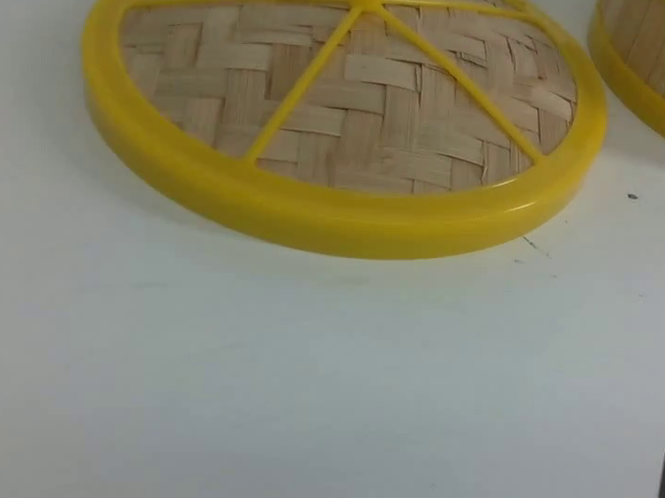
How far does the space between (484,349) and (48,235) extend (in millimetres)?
151

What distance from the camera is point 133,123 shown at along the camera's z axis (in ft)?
1.037

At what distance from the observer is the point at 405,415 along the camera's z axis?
252 millimetres

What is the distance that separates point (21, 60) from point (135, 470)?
0.209 metres

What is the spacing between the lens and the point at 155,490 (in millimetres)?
224

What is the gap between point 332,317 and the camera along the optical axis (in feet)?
0.915

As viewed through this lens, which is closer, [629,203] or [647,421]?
[647,421]

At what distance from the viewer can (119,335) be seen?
0.860 feet

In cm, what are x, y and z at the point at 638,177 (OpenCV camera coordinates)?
(13.4, -3.2, 36.5)

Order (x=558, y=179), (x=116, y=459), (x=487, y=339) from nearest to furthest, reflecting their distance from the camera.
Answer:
1. (x=116, y=459)
2. (x=487, y=339)
3. (x=558, y=179)

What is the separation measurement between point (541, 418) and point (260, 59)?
0.579 feet

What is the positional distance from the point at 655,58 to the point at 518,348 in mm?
186

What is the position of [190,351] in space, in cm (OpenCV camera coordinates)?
(-4.3, 3.2, 26.1)

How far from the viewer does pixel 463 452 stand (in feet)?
0.804

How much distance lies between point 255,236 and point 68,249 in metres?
0.062

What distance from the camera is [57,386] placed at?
0.246 m

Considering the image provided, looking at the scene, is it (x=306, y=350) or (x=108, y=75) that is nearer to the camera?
(x=306, y=350)

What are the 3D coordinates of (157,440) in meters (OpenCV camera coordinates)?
(-0.048, 0.053, 0.236)

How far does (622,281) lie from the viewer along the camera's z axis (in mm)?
311

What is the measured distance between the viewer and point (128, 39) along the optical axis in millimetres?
350

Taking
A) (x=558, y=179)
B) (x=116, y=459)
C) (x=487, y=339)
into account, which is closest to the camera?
(x=116, y=459)

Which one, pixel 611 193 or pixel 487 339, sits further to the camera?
pixel 611 193

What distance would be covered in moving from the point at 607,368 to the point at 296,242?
0.116 meters
